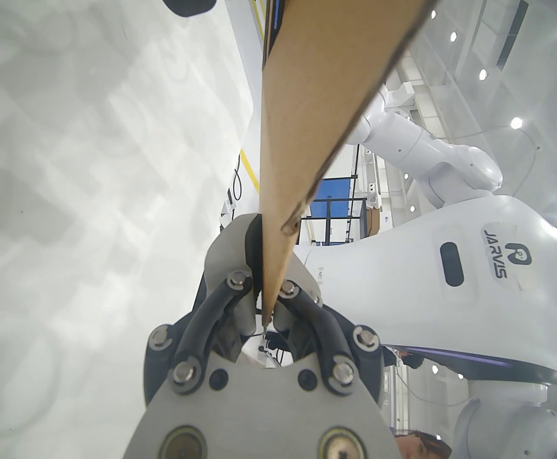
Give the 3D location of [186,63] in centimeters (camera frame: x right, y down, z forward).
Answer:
(-12.7, -27.0, 31.7)

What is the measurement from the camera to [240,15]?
1.843m

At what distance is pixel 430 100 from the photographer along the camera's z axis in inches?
178.40

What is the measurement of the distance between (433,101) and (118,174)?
21.599 feet

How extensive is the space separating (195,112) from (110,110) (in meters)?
0.166

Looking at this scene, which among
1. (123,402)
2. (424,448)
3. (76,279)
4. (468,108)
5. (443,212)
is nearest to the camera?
(76,279)

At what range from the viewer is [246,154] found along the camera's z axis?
1.990 m

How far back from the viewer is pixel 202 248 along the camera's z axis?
1.250 ft

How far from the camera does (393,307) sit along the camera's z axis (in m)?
0.338

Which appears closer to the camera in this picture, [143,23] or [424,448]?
[143,23]

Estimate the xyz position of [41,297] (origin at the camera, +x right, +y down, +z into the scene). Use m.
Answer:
(-0.180, 0.051, 0.153)

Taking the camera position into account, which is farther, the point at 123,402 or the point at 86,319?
the point at 123,402

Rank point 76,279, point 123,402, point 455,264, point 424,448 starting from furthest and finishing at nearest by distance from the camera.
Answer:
1. point 424,448
2. point 455,264
3. point 123,402
4. point 76,279

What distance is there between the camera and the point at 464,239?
0.295 m

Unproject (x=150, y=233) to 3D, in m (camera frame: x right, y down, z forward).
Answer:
(-0.149, 0.000, 0.264)

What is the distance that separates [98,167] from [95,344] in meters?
0.174

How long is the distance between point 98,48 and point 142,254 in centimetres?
22.2

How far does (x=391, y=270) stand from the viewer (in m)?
0.359

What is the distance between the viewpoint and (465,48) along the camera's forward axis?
348.9cm

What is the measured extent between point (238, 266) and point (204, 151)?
336mm

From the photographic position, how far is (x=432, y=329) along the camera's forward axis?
0.296 metres

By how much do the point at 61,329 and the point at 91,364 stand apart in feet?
0.164

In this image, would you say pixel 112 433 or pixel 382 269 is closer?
pixel 112 433
